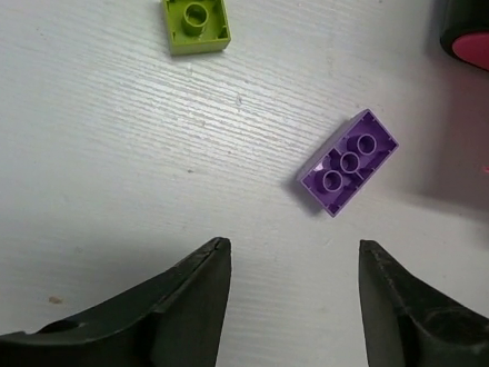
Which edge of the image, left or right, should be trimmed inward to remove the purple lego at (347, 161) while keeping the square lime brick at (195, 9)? right
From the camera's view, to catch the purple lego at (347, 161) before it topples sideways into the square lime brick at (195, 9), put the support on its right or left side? left
